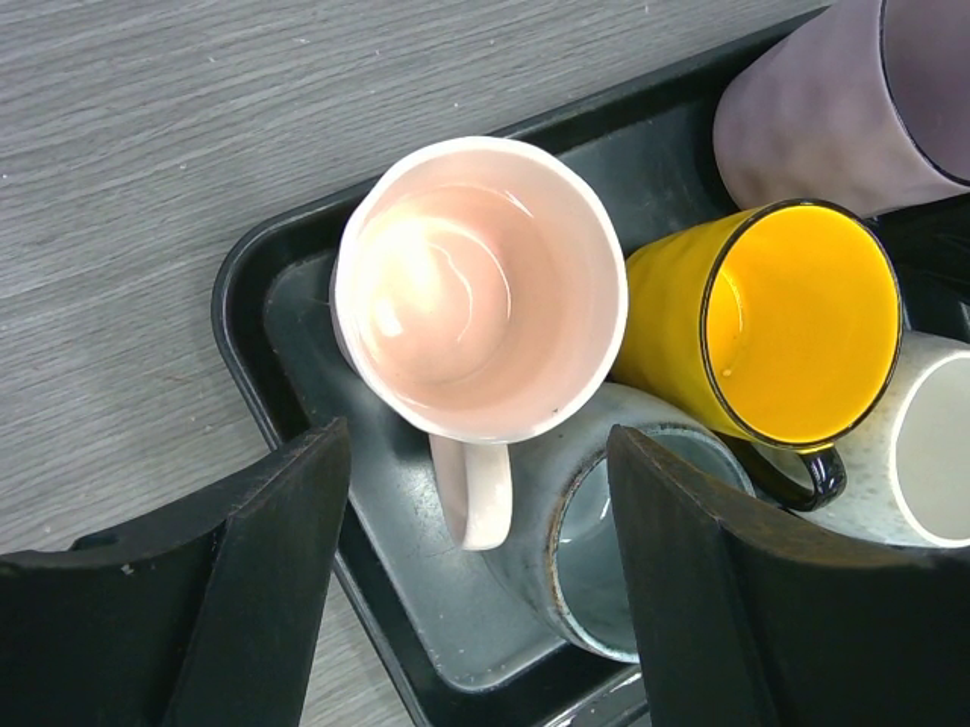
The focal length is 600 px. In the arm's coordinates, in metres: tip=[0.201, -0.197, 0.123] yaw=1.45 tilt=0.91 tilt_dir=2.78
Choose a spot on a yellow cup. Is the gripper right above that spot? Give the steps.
Yellow cup: pixel (766, 318)
Going straight down, the gripper lands at: (455, 424)
Error right in the image ≈ 0.159 m
Error up in the image ≈ 0.039 m
Image right, in the arm's axes = (cos(yaw), sin(yaw)) = (cos(1.45), sin(1.45)) = (0.121, 0.993)
Image up, in the arm's axes = (-sin(yaw), cos(yaw)) = (-0.993, 0.121)
Move = error right * image right + error up * image up = 0.159 * (0.121, 0.993) + 0.039 * (-0.993, 0.121) = (-0.019, 0.163) m
New position = tip + move = (0.201, -0.197) + (-0.019, 0.163) = (0.182, -0.034) m
Length of the move = sqrt((-0.019)^2 + 0.163^2) = 0.164 m
Lined up (within 0.02 m)? 0.164 >= 0.02, so no
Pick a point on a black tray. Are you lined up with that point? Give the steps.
Black tray: pixel (435, 617)
Going straight down, the gripper lands at: (455, 424)
Error right in the image ≈ 0.016 m (measured in the arm's xy plane; from this camera angle, the point appears left of the landing spot)
Error up in the image ≈ -0.096 m
Image right, in the arm's axes = (cos(yaw), sin(yaw)) = (cos(1.45), sin(1.45)) = (0.121, 0.993)
Image up, in the arm's axes = (-sin(yaw), cos(yaw)) = (-0.993, 0.121)
Move = error right * image right + error up * image up = 0.016 * (0.121, 0.993) + (-0.096) * (-0.993, 0.121) = (0.097, 0.004) m
New position = tip + move = (0.201, -0.197) + (0.097, 0.004) = (0.298, -0.193) m
Length of the move = sqrt(0.097^2 + 0.004^2) = 0.097 m
Lined up (within 0.02 m)? 0.097 >= 0.02, so no
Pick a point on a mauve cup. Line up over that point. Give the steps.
Mauve cup: pixel (851, 117)
Going straight down, the gripper lands at: (455, 424)
Error right in the image ≈ 0.146 m
Error up in the image ≈ 0.108 m
Image right, in the arm's axes = (cos(yaw), sin(yaw)) = (cos(1.45), sin(1.45)) = (0.121, 0.993)
Image up, in the arm's axes = (-sin(yaw), cos(yaw)) = (-0.993, 0.121)
Move = error right * image right + error up * image up = 0.146 * (0.121, 0.993) + 0.108 * (-0.993, 0.121) = (-0.090, 0.158) m
New position = tip + move = (0.201, -0.197) + (-0.090, 0.158) = (0.111, -0.039) m
Length of the move = sqrt((-0.090)^2 + 0.158^2) = 0.182 m
Lined up to begin with (within 0.02 m)? 0.182 >= 0.02, so no
